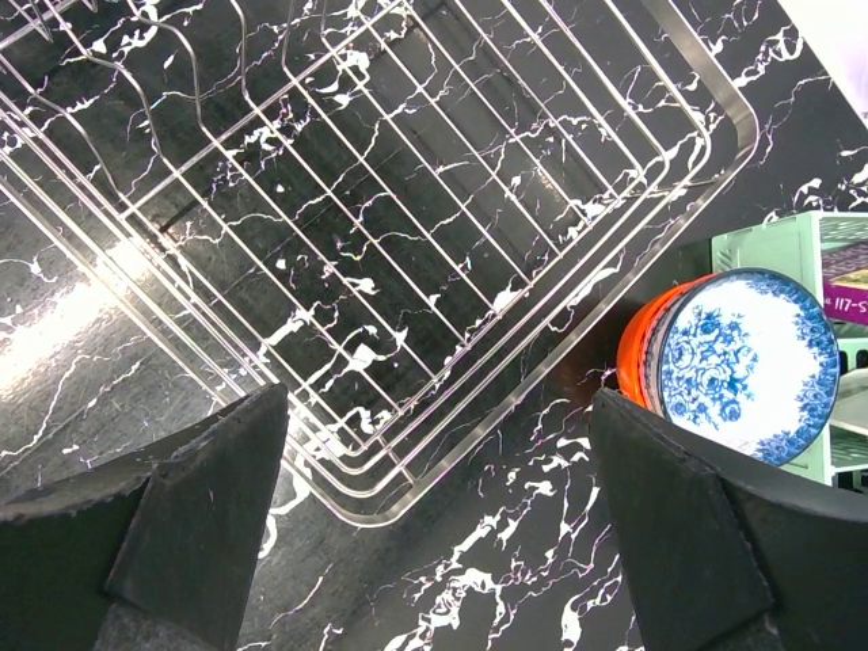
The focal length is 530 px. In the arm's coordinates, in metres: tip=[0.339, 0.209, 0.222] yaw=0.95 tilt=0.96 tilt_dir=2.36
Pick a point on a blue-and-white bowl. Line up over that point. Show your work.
Blue-and-white bowl: pixel (742, 356)
Going straight down, the gripper lands at: (367, 381)
Error right in the picture ≈ 0.242 m
Error up in the picture ≈ 0.016 m
Picture right, in the arm's axes = (cos(yaw), sin(yaw)) = (cos(0.95), sin(0.95)) = (0.582, 0.813)
Picture up, in the arm's axes = (-sin(yaw), cos(yaw)) = (-0.813, 0.582)
Move = error right × picture right + error up × picture up = 0.242 × (0.582, 0.813) + 0.016 × (-0.813, 0.582) = (0.128, 0.206) m
Target = tip + move = (0.339, 0.209) + (0.128, 0.206) = (0.467, 0.415) m
Distance to move = √(0.128² + 0.206²) = 0.243 m
Lined up already (within 0.02 m)? 0.243 ≥ 0.02, so no
